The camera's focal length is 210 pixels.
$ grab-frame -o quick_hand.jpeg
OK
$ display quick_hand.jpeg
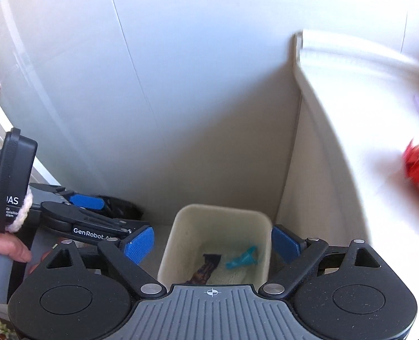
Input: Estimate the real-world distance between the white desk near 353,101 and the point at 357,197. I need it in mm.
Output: 166 millimeters
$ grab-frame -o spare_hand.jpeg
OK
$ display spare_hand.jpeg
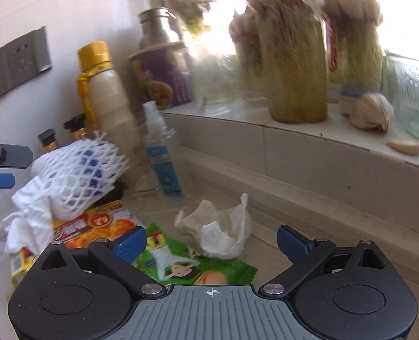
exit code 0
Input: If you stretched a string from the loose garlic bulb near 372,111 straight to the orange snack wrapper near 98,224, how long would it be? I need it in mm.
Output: That's roughly 274 millimeters.
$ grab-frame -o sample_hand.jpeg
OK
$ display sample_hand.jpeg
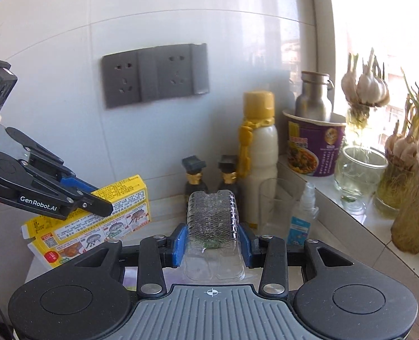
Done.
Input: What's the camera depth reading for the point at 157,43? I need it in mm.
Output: It's about 263 millimeters away.
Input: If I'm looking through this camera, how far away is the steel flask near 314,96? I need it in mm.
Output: The camera is 290 millimeters from the steel flask near 314,96.
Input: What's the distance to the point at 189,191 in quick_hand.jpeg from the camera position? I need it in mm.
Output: It's roughly 676 millimeters from the lens.
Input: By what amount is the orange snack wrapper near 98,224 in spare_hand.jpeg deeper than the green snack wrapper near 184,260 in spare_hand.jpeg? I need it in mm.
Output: The gap is 30 millimeters.
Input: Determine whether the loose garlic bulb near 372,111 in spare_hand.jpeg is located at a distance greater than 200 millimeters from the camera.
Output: no
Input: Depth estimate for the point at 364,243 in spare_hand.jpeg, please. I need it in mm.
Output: It's roughly 70 millimeters from the lens.
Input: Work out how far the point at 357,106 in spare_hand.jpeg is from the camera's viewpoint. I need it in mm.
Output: Maybe 126 millimeters.
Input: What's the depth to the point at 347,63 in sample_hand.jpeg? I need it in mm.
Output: Maybe 276 millimeters.
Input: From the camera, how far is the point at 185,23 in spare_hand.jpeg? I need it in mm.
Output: The depth is 221 millimeters.
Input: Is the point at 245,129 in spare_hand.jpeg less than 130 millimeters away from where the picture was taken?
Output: no
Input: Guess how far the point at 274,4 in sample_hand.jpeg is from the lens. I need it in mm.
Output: About 273 millimeters.
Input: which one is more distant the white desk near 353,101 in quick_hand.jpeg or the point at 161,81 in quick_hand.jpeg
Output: The point at 161,81 in quick_hand.jpeg is farther.
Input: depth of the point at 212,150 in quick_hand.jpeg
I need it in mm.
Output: Approximately 522 millimeters.
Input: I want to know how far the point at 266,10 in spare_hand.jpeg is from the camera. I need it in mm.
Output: I'd estimate 119 millimeters.
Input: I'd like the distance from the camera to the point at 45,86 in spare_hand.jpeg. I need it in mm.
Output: 242 millimeters or so.
